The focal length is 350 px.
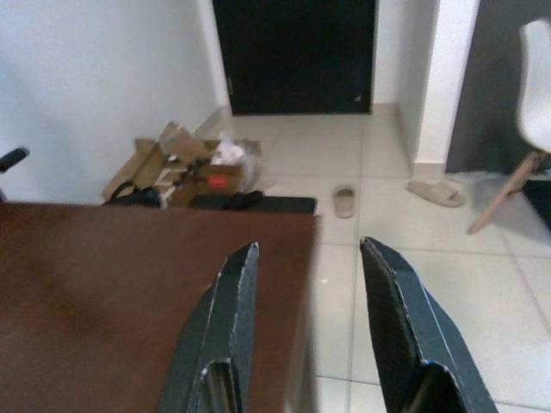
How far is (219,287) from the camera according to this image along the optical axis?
0.084m

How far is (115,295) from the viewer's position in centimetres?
32.1

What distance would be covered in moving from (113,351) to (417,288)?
268 mm

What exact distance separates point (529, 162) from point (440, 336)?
1252mm

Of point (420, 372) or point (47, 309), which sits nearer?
point (420, 372)

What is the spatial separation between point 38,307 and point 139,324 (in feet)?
0.355

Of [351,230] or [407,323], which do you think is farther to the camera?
[351,230]

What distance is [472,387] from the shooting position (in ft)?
0.205

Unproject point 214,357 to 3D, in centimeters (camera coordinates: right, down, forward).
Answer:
(-1.2, 2.9, 6.8)

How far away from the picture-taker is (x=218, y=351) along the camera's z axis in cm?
6.8

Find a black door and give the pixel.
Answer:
(293,51)

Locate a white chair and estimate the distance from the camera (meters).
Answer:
(537,85), 0.996 meters

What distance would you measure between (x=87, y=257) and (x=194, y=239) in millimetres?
115

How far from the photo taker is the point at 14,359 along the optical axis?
0.276 m

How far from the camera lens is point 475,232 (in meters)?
1.244

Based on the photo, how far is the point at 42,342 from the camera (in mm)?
286

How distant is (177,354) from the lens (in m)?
0.072

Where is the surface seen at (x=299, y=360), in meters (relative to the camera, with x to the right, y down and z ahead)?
(0.015, 0.119, 0.269)

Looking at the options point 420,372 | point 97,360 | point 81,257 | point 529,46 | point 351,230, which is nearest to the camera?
point 420,372
